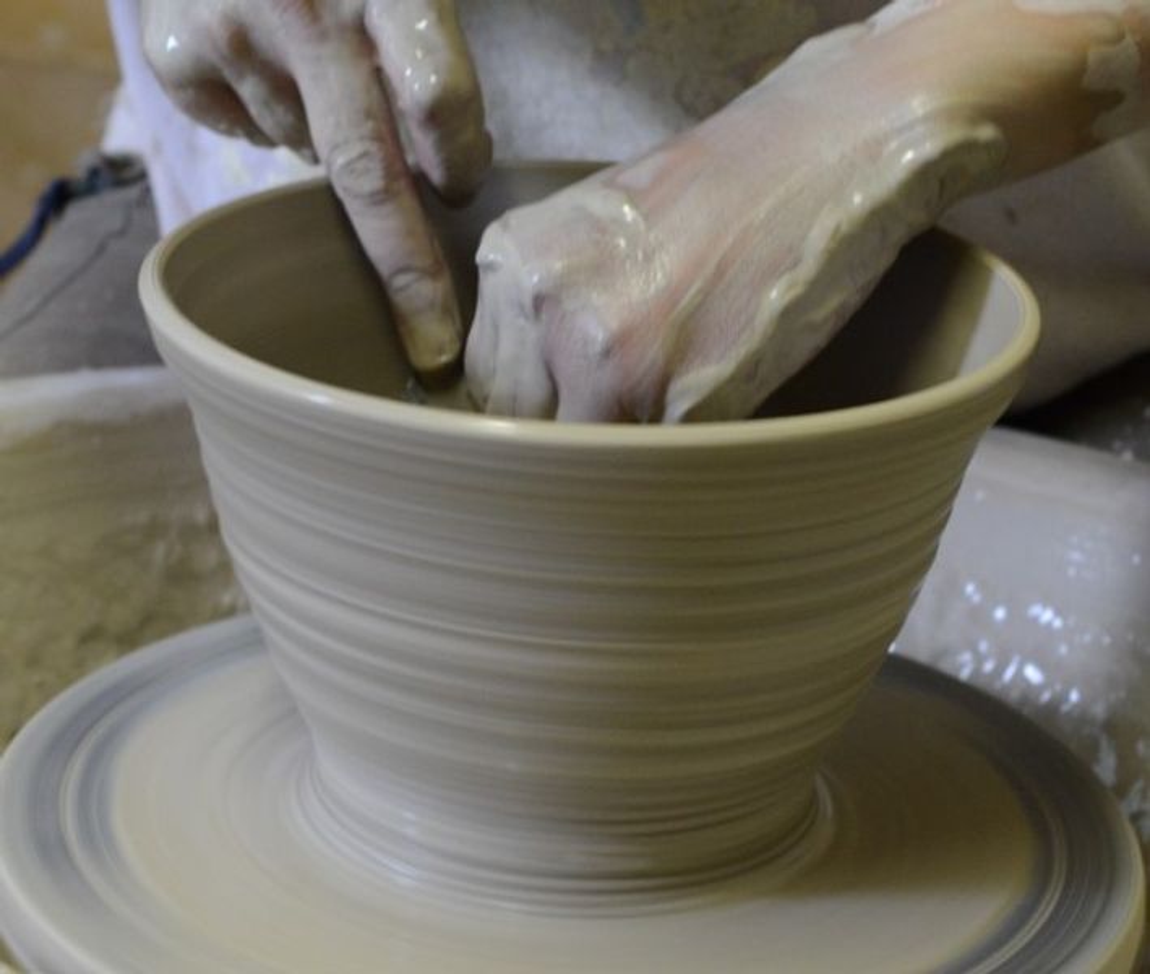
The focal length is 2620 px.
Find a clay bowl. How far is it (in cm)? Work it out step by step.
Position in the image: (563, 562)
Opposite edges: (219, 504), (901, 614)
Size in pixels = √((901 − 219)² + (614 − 504)²) = 691 px
Physical size ≈ 18.0 cm
Depth = focal length × physical size / size in pixels = 2620 × 18.0 / 691 = 68.2 cm
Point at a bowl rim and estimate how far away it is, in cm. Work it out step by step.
Position in the image: (547, 427)
Opposite edges: (158, 336), (1001, 382)
Size in pixels = √((1001 − 158)² + (382 − 336)²) = 844 px
Physical size ≈ 20.9 cm
Depth = focal length × physical size / size in pixels = 2620 × 20.9 / 844 = 64.9 cm
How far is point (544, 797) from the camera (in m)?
0.697
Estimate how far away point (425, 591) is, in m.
0.660
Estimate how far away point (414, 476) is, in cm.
64.1
